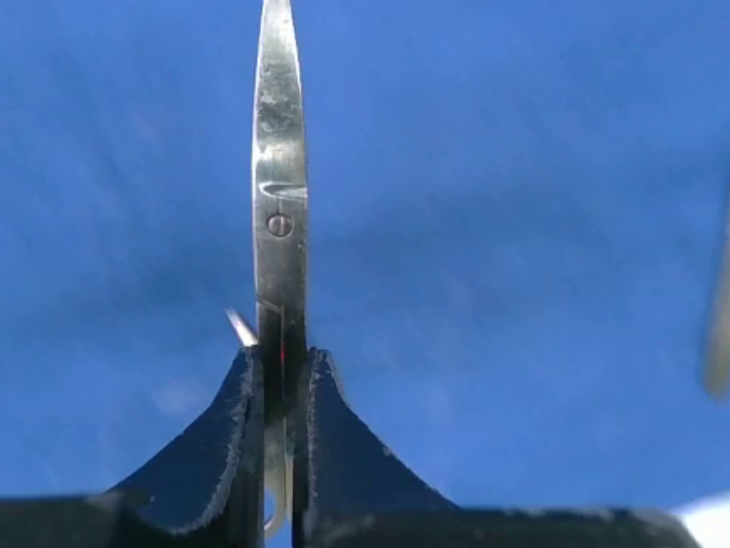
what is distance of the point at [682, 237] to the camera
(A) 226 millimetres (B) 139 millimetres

A

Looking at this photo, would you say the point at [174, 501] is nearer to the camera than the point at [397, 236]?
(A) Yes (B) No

A

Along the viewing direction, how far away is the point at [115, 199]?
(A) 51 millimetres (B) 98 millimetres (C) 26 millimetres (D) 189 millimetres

D

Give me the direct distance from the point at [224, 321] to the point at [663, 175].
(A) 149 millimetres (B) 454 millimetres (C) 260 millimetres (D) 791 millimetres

A

